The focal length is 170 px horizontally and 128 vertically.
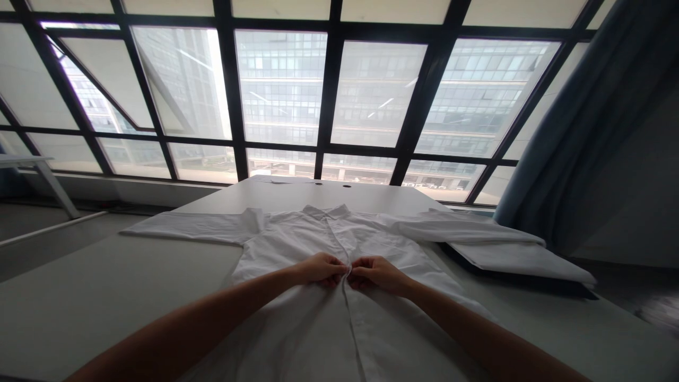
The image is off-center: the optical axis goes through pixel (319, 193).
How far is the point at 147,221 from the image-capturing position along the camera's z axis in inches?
21.93

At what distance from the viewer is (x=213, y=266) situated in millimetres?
381

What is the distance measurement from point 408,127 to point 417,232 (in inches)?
57.25

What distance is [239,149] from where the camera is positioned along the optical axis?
1.717 metres

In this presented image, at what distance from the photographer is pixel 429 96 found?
1.439 meters

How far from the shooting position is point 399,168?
1.717 m

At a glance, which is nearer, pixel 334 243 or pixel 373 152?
pixel 334 243

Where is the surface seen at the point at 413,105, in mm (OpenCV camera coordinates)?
(814, -1002, 1461)

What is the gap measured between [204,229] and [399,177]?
1.780m

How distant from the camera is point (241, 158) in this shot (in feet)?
5.818

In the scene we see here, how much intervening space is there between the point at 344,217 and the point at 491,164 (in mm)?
2109

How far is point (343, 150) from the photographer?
1.600 metres

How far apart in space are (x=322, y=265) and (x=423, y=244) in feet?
1.258

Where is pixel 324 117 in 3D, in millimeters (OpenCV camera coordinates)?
(42, -871, 1469)

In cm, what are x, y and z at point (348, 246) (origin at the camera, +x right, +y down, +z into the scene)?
(7.7, 18.6, 44.5)

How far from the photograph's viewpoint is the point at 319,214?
668 millimetres

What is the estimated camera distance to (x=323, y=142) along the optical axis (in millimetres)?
1526

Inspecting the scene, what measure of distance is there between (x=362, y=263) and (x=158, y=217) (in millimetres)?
690

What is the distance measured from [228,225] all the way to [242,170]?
1496 mm
